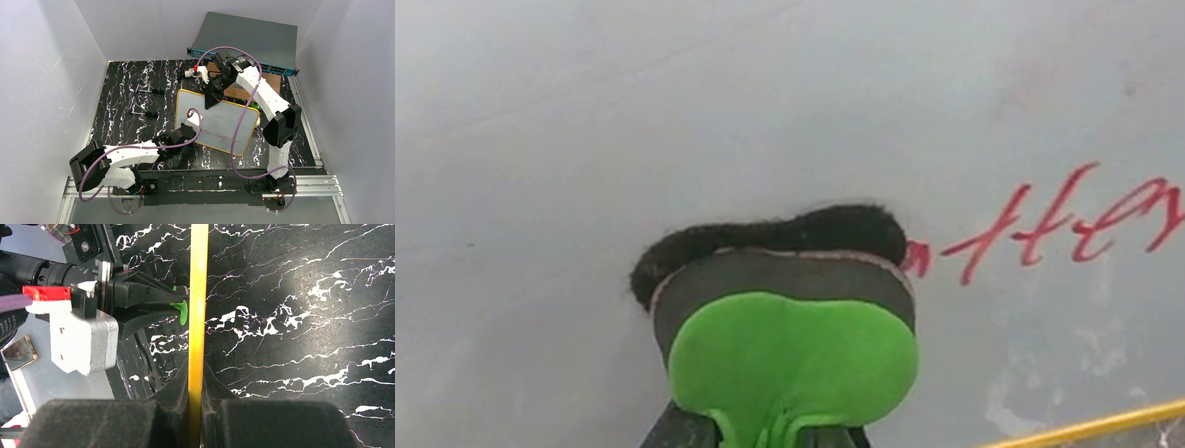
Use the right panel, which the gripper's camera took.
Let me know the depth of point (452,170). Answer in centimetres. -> Looks like 10.4 cm.
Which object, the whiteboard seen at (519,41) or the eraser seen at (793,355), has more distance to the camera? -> The eraser, by depth.
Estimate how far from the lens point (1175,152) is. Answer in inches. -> 5.2 in, roughly.
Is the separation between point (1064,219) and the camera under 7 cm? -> nope
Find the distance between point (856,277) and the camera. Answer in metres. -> 0.123 m, roughly.
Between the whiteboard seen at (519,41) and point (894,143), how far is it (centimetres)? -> Close to 4.8 cm.
